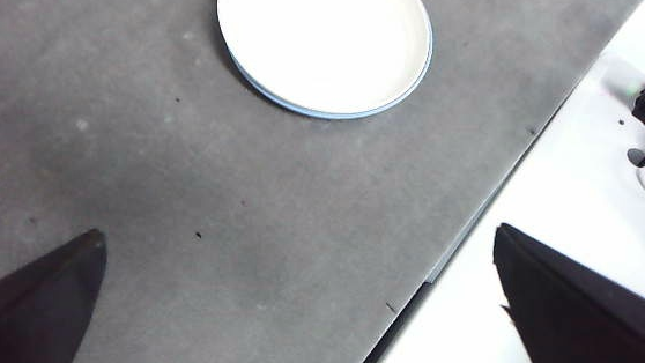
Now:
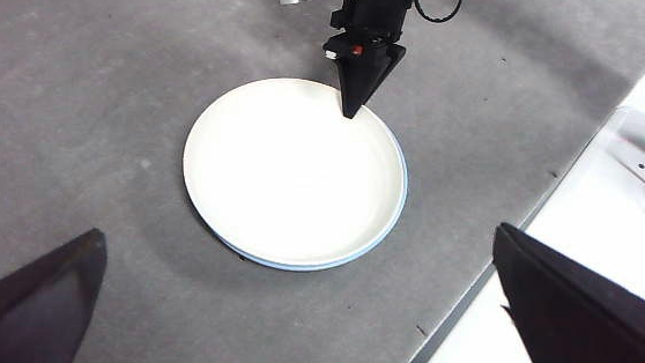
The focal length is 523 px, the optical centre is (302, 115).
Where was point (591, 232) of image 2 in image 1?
[566, 196]
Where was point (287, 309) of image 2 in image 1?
[250, 291]
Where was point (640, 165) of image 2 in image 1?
[620, 122]
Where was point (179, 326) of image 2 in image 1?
[132, 316]
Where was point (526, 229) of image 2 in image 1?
[501, 193]
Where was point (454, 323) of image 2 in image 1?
[425, 297]
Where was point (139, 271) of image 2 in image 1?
hidden
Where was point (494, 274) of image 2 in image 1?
[466, 244]
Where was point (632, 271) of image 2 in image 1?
[604, 236]
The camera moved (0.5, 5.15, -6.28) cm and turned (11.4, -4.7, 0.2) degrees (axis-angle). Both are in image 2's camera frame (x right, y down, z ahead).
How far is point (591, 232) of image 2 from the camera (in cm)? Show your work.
Same point in image 1: (566, 196)
Lens distortion: small
With the camera's turn undone = (566, 196) rotated by (-11.4, 4.7, -0.2) degrees = (639, 313)
Parallax in y = 313 - 232 = 81 px
Pixels from centre = 313 - 115 = 198 px
Depth = (focal length * move down - pixels from centre * move ahead) / parallax = (523 * 5.15 - 198 * (-6.28)) / 81 = (2693.45 - (-1243.44)) / 81 = 3936.89 / 81 = 48.6 cm
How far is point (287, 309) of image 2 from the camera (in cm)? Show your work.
Same point in image 1: (250, 291)
Lens distortion: small
With the camera's turn undone = (250, 291) rotated by (-11.4, 4.7, -0.2) degrees = (291, 416)
Parallax in y = 416 - 309 = 107 px
Pixels from centre = 416 - 115 = 301 px
Depth = (focal length * move down - pixels from centre * move ahead) / parallax = (523 * 5.15 - 301 * (-6.28)) / 107 = (2693.45 - (-1890.28)) / 107 = 4583.73 / 107 = 42.8 cm
